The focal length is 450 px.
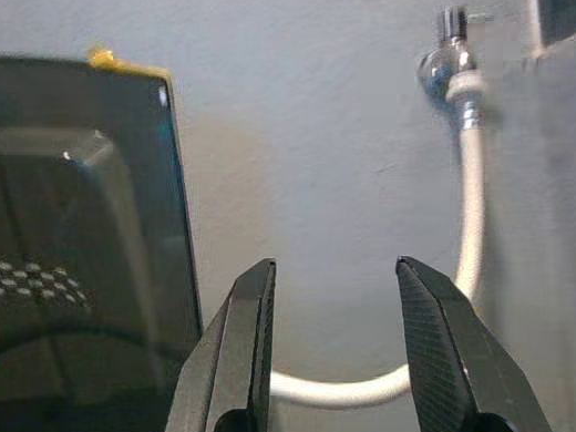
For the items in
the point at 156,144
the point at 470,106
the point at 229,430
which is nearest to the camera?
the point at 229,430

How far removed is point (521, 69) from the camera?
0.44m

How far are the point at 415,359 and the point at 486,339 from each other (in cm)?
2.0

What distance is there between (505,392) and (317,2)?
0.43 meters

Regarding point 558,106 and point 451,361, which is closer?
point 451,361

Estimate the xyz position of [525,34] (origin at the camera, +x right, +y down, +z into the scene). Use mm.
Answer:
(232, -177, 433)

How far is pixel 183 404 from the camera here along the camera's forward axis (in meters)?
0.07

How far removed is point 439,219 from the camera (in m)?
0.46

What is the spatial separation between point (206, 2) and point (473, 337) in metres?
0.42

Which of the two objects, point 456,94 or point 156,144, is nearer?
point 156,144

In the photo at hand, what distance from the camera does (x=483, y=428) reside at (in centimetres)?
6.7

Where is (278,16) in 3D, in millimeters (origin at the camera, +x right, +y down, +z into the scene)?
(-9, -190, 425)

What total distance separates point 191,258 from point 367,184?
9.24 inches

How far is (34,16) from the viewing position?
15.84 inches

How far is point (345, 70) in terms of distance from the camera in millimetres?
434

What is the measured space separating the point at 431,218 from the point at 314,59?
0.651ft

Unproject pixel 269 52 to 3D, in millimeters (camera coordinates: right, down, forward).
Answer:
(-18, -157, 429)

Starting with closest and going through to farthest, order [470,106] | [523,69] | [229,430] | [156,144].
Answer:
[229,430], [156,144], [470,106], [523,69]

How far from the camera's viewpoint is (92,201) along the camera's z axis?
269 mm

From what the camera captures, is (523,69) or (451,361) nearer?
(451,361)

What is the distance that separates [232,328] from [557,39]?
1.514 ft

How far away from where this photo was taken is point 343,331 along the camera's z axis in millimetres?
466

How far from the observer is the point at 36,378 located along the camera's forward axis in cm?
29.5
